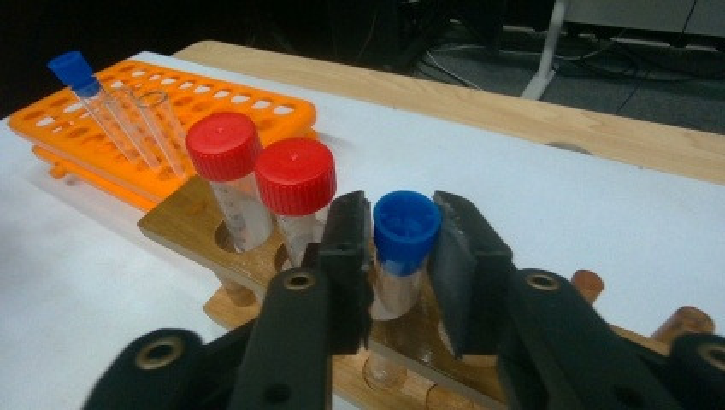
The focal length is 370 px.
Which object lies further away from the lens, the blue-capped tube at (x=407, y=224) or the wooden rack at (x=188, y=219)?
wooden rack
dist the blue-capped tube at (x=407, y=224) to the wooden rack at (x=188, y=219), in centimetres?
10.5
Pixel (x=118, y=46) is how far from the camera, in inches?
43.2
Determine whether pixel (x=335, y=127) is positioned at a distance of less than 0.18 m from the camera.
No
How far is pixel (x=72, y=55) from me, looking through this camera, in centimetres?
19.2
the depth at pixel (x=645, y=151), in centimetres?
30.6
